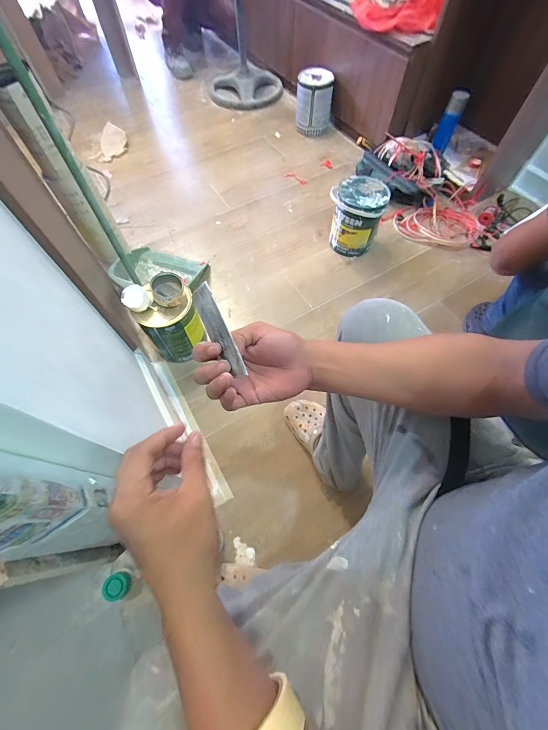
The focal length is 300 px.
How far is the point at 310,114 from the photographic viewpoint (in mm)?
1417

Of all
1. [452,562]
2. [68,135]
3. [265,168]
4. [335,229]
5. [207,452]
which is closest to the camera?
[452,562]

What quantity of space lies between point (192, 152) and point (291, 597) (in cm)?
178.7

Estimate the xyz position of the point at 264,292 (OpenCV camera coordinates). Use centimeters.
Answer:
(-3.3, -26.1, 110.0)

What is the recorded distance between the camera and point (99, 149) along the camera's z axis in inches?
58.88

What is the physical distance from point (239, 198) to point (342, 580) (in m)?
1.381

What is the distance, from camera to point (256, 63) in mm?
1782

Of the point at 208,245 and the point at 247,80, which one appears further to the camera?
the point at 247,80

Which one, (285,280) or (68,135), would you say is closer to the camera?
(285,280)

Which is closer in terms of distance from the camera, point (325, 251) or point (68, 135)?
point (325, 251)

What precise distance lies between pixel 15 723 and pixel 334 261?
55.95 inches

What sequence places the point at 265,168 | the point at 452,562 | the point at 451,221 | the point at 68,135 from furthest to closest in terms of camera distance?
1. the point at 68,135
2. the point at 265,168
3. the point at 451,221
4. the point at 452,562

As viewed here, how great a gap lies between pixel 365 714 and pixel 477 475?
0.948 feet

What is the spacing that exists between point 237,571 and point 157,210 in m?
1.330

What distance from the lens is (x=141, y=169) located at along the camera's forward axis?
141.7 centimetres

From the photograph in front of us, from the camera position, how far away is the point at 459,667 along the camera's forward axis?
0.854 feet

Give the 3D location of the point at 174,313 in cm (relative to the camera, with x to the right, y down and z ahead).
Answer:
(-26.3, -13.8, 80.9)

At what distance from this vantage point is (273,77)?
1680mm

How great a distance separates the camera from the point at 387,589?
0.345 metres

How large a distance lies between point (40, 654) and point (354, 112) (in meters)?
2.255

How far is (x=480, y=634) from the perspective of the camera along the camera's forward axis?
9.87 inches

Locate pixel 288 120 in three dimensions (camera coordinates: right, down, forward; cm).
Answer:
(7.8, -128.5, 159.6)

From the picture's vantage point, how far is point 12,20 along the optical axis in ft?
4.788
